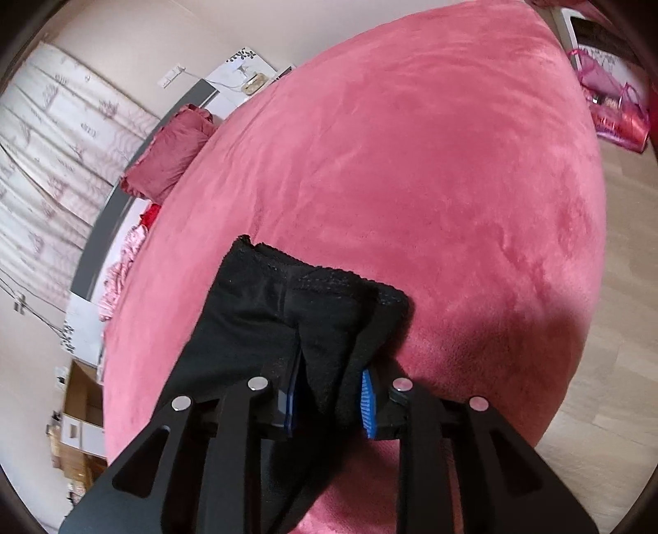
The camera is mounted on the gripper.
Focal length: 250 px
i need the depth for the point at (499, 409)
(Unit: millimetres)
Roughly 73 mm.
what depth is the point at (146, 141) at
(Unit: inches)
About 49.4 in.
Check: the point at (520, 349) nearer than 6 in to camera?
yes
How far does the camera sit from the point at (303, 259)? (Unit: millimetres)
Roughly 187 mm from the viewpoint.
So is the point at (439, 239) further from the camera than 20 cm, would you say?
no
